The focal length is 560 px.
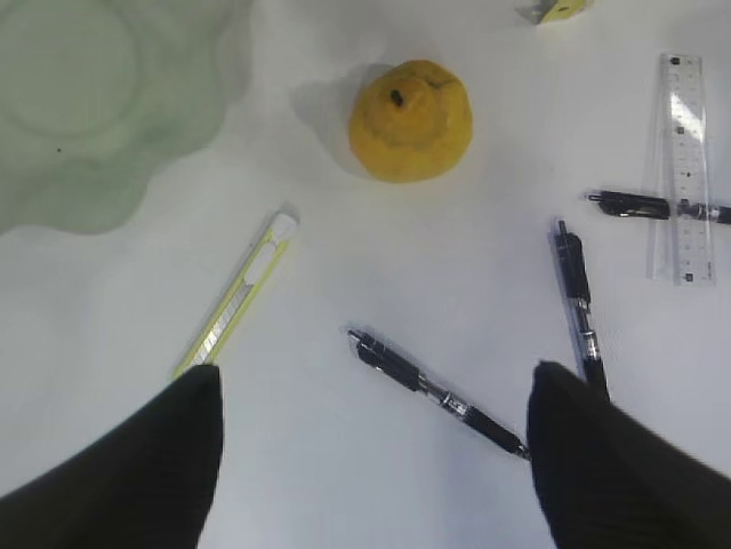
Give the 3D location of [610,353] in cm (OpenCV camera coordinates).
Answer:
(16.4, 6.5, 37.9)

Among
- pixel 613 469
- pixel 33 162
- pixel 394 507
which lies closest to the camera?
pixel 613 469

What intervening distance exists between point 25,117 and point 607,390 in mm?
400

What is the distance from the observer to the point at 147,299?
1.133ft

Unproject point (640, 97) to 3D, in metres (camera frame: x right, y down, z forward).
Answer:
(0.186, -0.108, 0.386)

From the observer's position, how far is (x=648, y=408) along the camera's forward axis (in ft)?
1.252

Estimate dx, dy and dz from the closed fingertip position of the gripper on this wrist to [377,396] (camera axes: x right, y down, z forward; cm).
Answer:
(0.5, 5.8, 24.0)

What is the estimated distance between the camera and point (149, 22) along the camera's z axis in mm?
345

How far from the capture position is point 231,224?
35.2 centimetres

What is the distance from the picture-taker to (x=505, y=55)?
14.78 inches

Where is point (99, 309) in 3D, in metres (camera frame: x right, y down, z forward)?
(-0.161, 0.032, 0.342)

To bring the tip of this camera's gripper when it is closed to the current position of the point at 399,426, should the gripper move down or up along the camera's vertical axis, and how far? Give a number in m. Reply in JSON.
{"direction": "down", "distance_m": 0.077}

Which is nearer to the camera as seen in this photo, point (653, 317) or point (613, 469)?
point (613, 469)

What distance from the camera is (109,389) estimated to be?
0.341 meters

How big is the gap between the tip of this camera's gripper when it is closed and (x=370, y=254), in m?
0.244

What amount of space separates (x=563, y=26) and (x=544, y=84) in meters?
0.041

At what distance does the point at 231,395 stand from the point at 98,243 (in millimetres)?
123

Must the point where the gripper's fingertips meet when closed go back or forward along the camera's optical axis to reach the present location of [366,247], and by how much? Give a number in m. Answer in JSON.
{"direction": "forward", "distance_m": 0.241}

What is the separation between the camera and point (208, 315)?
0.349m

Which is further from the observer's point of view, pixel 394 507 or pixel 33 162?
pixel 394 507

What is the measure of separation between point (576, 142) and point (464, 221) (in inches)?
3.70

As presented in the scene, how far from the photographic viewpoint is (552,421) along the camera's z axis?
0.107 m

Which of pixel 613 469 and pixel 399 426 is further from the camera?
pixel 399 426

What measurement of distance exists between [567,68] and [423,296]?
0.182 m

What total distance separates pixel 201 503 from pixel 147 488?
0.085 ft

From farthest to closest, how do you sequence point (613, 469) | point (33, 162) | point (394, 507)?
point (394, 507) → point (33, 162) → point (613, 469)

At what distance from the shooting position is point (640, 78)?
0.386 m
